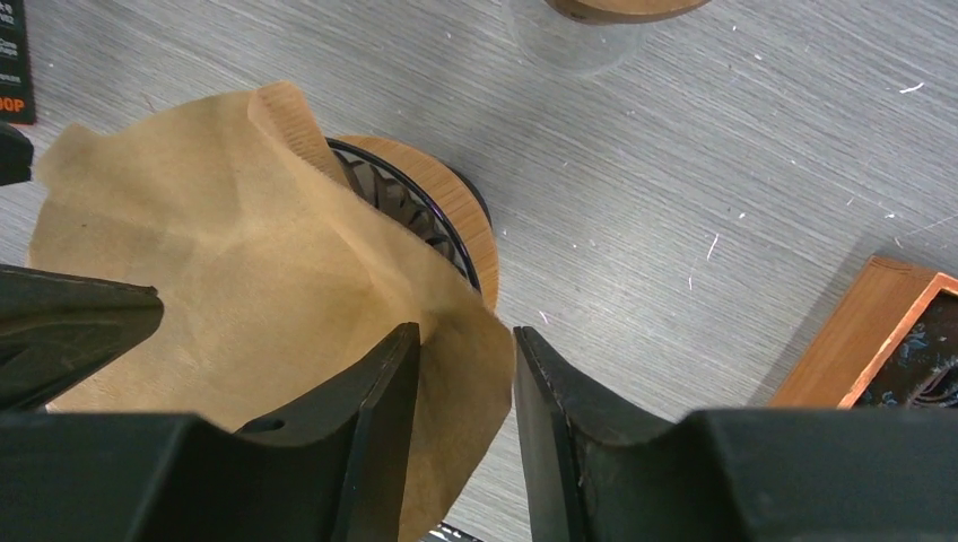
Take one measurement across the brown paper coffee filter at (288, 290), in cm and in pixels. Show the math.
True size ≈ 11.6 cm
Edges: (46, 200), (512, 373)
Size in pixels = sqrt((512 - 46)^2 + (373 - 200)^2) = 497 px
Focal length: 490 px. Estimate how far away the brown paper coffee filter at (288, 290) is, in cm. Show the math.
Distance from the camera = focal length * true size / size in pixels = 490 * 11.6 / 497 = 11.4 cm
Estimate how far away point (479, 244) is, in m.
0.169
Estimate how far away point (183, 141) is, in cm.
11.6
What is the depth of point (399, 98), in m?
0.298
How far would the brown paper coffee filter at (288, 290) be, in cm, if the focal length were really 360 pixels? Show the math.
Distance from the camera = focal length * true size / size in pixels = 360 * 11.6 / 497 = 8.4 cm
